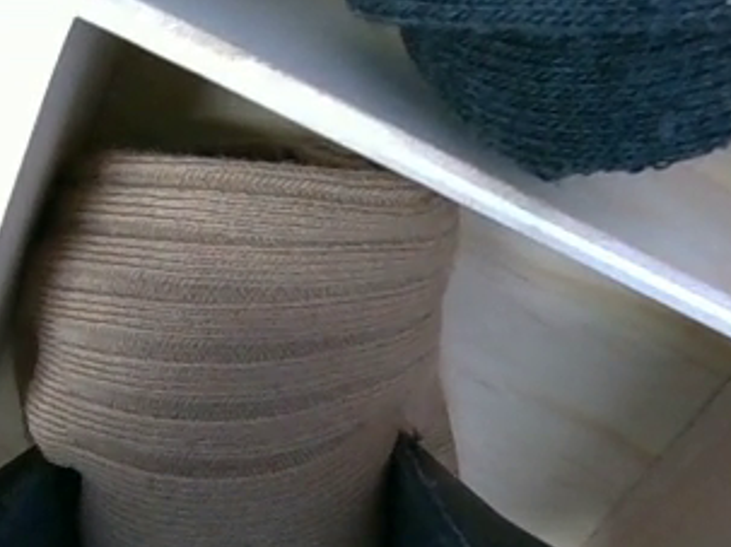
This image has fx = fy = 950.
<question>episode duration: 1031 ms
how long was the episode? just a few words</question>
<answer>1031 ms</answer>
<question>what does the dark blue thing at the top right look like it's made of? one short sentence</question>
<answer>It looks like knitted fabric or yarn.</answer>
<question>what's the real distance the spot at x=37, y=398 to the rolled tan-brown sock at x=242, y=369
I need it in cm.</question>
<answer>The distance is about 2.8 centimetres.</answer>
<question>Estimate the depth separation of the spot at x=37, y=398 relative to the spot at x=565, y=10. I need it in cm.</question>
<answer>The spot at x=37, y=398 is 4.2 centimetres farther back.</answer>
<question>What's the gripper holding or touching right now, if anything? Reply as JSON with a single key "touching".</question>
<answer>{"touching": "tan ribbed knit item, looks like a rolled sock"}</answer>
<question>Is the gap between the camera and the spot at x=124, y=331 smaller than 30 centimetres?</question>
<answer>Yes.</answer>
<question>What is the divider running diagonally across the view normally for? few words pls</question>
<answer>Separating items into compartments</answer>
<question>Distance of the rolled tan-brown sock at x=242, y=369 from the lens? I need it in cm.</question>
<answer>Looks like 10.8 centimetres.</answer>
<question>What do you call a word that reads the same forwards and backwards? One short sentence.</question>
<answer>It's called a palindrome.</answer>
